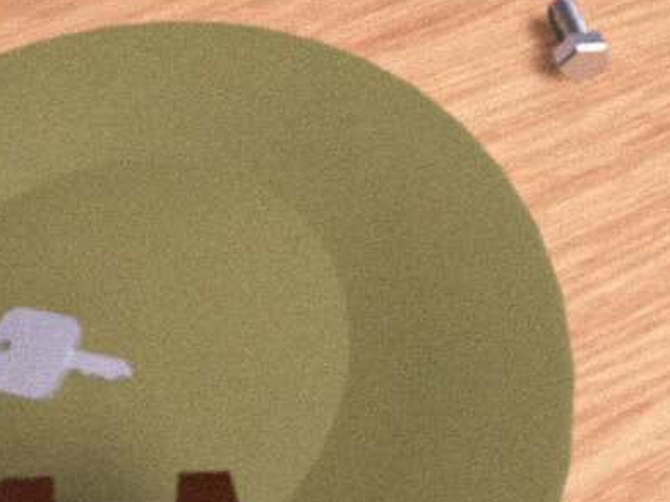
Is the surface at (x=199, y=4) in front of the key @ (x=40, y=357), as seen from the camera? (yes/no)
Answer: No
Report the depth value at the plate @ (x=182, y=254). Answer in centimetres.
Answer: 20.6 cm
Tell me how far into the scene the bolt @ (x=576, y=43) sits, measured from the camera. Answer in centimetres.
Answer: 24.1 cm
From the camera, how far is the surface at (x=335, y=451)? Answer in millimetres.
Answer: 171 mm
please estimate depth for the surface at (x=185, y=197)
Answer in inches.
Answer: 8.6 in
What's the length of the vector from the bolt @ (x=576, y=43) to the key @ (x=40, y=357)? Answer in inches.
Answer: 7.8 in
